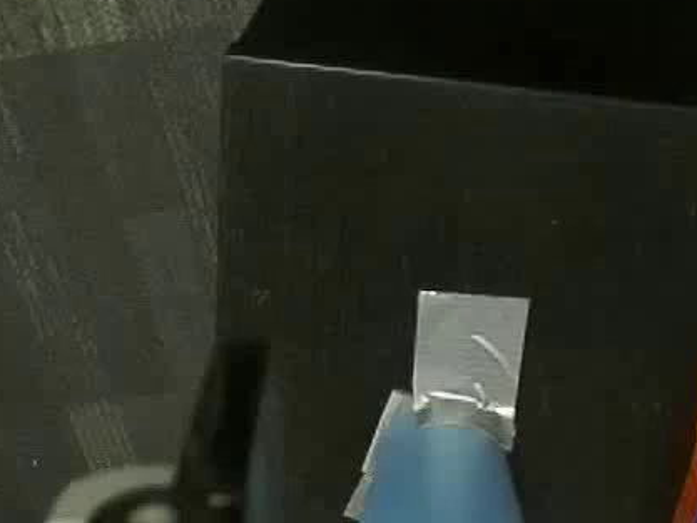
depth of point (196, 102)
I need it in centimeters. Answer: 152.7
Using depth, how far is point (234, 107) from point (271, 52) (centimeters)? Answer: 2.7
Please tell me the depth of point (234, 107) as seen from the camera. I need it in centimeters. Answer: 49.6
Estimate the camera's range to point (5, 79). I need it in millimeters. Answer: 1540
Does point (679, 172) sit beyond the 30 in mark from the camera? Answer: no
